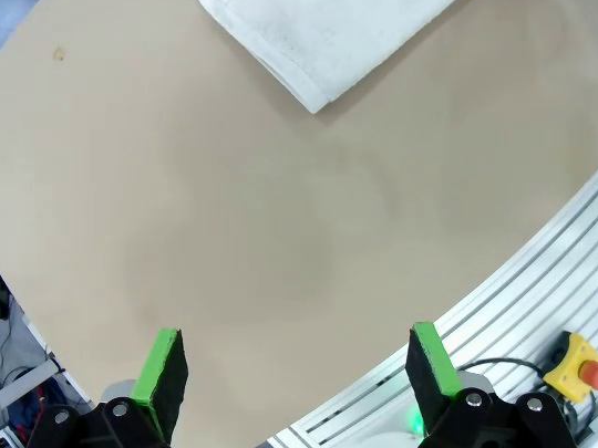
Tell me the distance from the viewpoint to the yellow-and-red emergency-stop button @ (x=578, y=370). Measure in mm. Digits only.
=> 431
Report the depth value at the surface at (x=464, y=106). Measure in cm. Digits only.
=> 35.0
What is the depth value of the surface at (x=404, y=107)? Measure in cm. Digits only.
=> 35.6
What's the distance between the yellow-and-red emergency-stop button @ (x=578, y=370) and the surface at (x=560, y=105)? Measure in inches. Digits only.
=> 13.9
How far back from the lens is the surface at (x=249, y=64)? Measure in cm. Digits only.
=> 36.6
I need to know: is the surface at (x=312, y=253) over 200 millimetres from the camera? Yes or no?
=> Yes.
